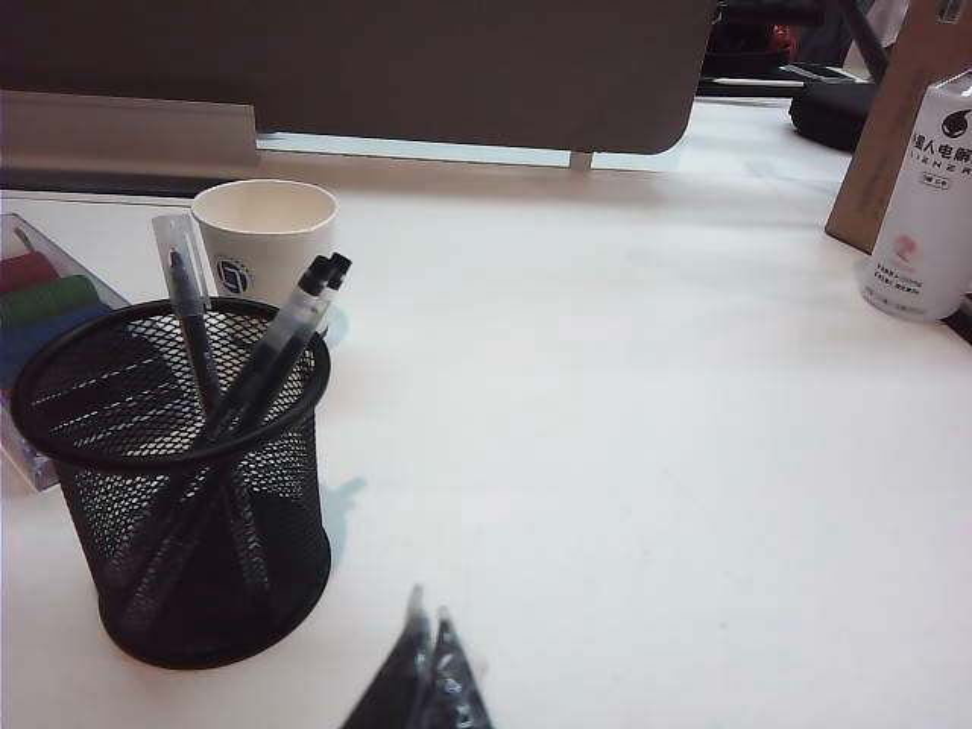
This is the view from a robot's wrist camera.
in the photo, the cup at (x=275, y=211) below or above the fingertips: above
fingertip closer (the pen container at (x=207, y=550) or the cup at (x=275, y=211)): the pen container
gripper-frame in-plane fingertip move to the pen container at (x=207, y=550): left by 8.0 cm, down by 7.7 cm
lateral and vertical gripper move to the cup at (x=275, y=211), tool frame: left by 12.1 cm, down by 5.0 cm
